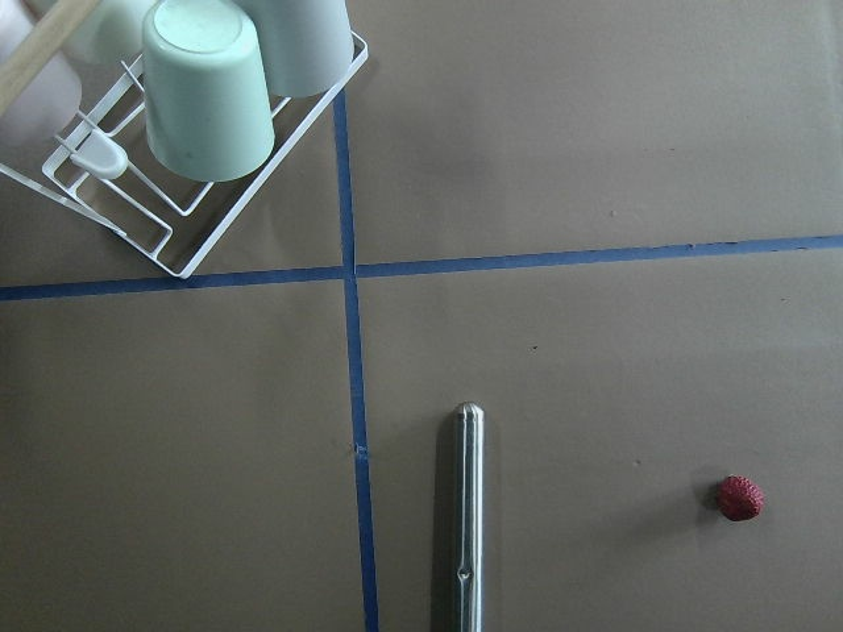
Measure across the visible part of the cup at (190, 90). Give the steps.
Real size ≈ 6.3 cm
Opposite edges: (146, 93), (265, 87)
Size in the image = √((265 - 146)² + (93 - 87)²) = 119 px
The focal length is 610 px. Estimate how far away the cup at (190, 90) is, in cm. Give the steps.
Depth = focal length × real size / size in the image = 610 × 6.3 / 119 = 32.3 cm
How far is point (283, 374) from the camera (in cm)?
45.1
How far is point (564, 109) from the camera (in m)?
0.478
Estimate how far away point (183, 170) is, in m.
0.364
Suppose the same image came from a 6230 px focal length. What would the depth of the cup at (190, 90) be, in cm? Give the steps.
Depth = focal length × real size / size in the image = 6230 × 6.3 / 119 = 329.8 cm
